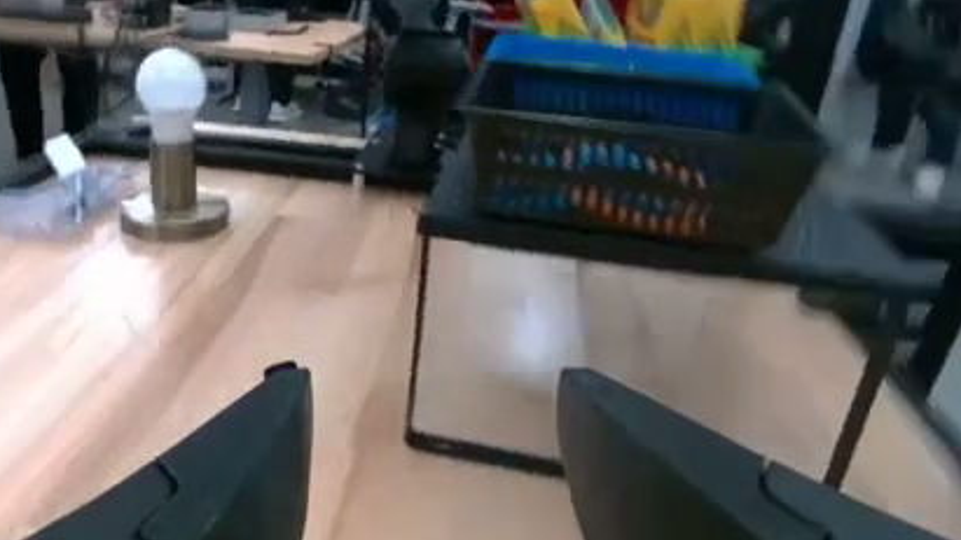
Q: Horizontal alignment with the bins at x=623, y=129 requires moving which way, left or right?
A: Right.
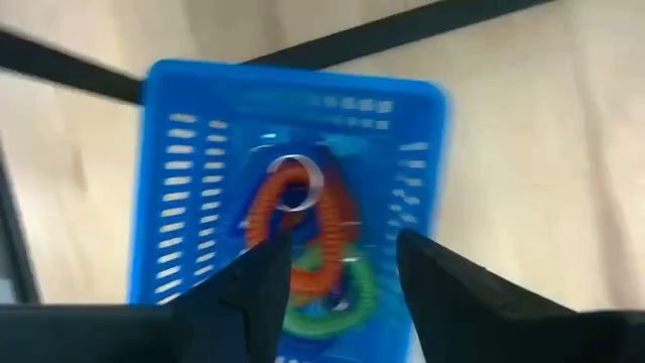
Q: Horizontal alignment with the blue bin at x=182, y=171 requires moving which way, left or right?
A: Left.
